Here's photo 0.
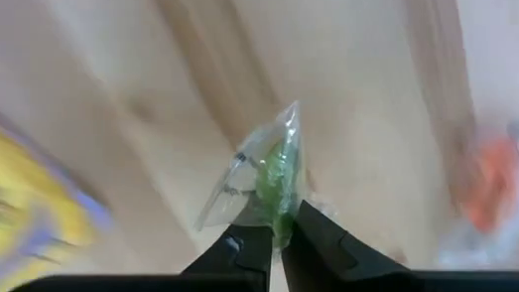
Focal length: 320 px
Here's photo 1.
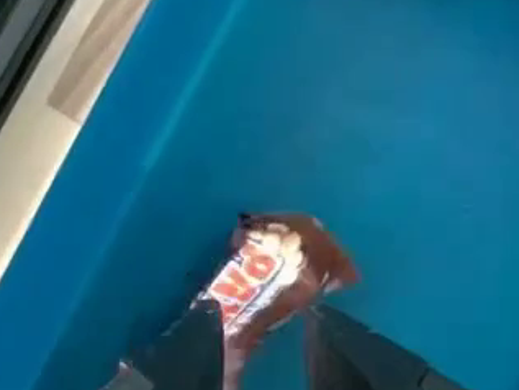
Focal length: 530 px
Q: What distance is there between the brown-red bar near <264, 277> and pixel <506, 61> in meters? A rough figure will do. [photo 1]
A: 0.12 m
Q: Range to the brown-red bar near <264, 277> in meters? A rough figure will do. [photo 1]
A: 0.16 m
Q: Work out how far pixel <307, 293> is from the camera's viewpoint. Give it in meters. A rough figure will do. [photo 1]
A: 0.17 m
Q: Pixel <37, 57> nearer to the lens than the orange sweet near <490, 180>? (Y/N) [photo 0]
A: Y
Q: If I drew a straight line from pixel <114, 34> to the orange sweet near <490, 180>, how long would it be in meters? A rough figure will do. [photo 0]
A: 0.17 m
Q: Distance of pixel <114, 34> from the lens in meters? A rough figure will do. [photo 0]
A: 0.11 m
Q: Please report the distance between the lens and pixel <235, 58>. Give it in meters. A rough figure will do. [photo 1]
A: 0.19 m
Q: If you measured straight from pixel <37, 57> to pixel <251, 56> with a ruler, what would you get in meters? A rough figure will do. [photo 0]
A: 0.07 m
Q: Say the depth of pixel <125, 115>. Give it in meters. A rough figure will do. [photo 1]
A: 0.15 m
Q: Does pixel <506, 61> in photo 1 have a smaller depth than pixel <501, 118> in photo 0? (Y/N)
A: N
